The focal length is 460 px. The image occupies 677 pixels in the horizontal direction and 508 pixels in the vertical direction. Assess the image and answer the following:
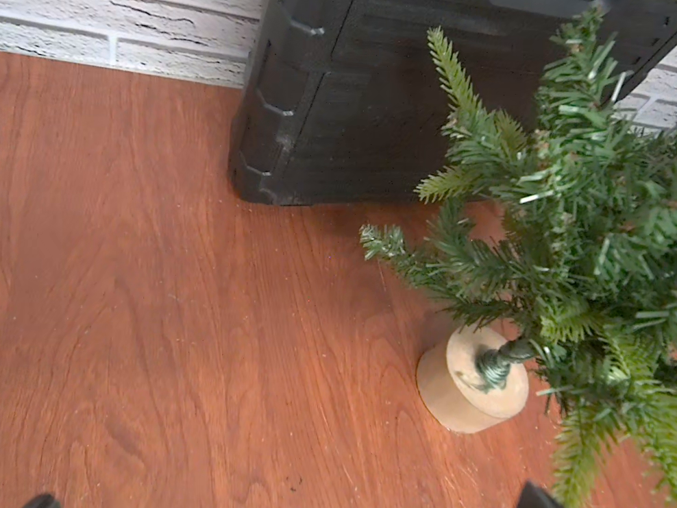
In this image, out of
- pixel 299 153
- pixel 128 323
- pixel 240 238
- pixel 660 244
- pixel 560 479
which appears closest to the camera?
pixel 660 244

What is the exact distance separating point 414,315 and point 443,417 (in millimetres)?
90

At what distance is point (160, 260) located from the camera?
1.238 ft

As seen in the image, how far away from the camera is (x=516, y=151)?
25.9 cm

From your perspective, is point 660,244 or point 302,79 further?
point 302,79

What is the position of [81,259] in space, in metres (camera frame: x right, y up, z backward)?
(-0.207, -0.004, -0.351)

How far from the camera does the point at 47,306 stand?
32.4 cm

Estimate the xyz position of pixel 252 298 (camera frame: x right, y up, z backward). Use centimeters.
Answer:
(-7.6, -3.6, -39.3)

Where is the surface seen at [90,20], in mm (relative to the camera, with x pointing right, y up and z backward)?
(-254, 223, -443)

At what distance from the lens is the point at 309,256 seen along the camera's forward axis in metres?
0.437

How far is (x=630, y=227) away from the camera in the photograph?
0.200 meters

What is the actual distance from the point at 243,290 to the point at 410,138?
19.3cm

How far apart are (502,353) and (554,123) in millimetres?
189

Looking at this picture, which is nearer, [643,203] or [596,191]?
[643,203]

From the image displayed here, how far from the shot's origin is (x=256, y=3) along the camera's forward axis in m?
0.476

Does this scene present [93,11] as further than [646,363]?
Yes

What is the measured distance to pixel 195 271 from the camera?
0.385 m

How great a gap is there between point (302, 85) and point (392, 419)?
25.8 centimetres

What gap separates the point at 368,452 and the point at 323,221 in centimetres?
20.4

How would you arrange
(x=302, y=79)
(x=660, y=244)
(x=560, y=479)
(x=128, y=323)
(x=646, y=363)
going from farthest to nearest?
1. (x=128, y=323)
2. (x=302, y=79)
3. (x=646, y=363)
4. (x=560, y=479)
5. (x=660, y=244)

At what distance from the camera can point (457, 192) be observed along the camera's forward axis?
27.4cm

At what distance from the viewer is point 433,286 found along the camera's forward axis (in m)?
0.357

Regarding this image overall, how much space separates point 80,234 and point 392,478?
30.9 cm
